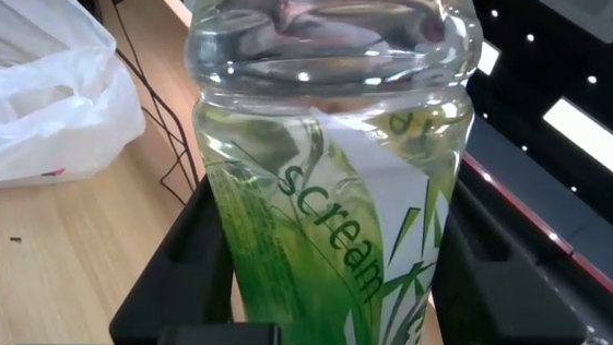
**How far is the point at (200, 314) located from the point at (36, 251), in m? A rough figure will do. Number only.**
0.22

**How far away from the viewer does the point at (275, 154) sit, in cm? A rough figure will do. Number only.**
7

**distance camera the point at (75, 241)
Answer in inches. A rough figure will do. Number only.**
10

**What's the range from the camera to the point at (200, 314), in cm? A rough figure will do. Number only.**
7

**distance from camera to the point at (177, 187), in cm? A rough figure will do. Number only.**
49

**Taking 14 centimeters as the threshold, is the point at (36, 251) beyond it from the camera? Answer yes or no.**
yes

